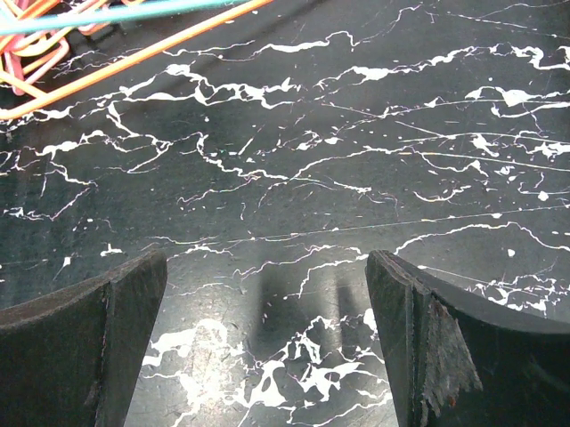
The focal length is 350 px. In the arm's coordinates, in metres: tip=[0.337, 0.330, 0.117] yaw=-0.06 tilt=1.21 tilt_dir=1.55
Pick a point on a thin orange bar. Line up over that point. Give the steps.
Thin orange bar: pixel (6, 115)
Spot straight below the gripper: (282, 285)
Error right in the image: about -0.203 m
Error up in the image: about 0.123 m
Image right, in the arm's axes = (cos(yaw), sin(yaw)) = (cos(-0.06), sin(-0.06)) = (0.998, -0.060)
Image up, in the arm's axes = (-sin(yaw), cos(yaw)) = (0.060, 0.998)
Move = error right * image right + error up * image up = -0.203 * (0.998, -0.060) + 0.123 * (0.060, 0.998) = (-0.195, 0.135) m
Target = tip + move = (0.337, 0.330) + (-0.195, 0.135) = (0.142, 0.465) m
Distance to move = sqrt((-0.195)^2 + 0.135^2) = 0.237 m
Lined up already (within 0.02 m)? 0.237 >= 0.02, so no
